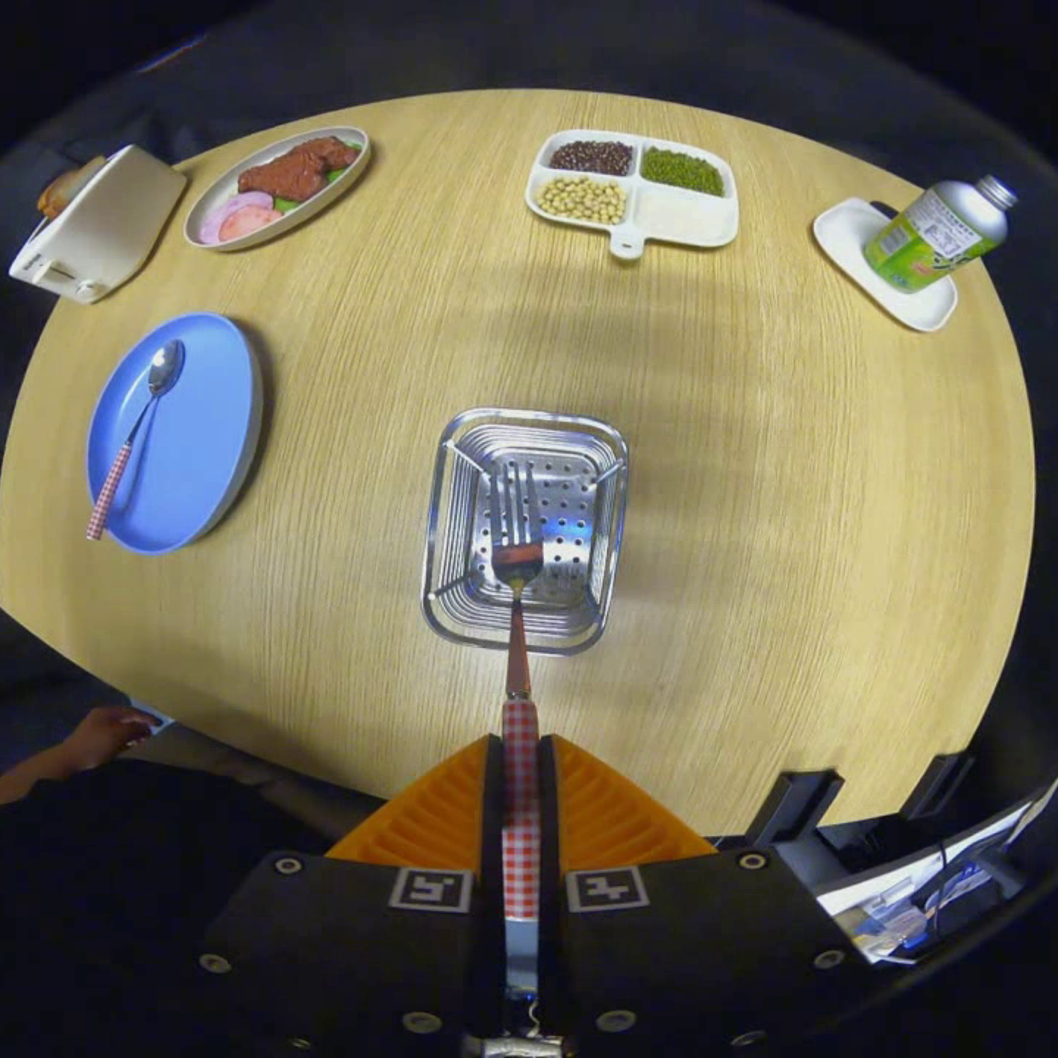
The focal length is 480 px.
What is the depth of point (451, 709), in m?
0.280
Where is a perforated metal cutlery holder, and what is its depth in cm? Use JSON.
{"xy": [468, 441], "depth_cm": 26.4}
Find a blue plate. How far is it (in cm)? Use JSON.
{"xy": [202, 441], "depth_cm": 28.3}
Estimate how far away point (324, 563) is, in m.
0.287
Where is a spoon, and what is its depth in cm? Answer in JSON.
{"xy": [132, 434], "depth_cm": 28.2}
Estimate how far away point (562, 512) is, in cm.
26.1
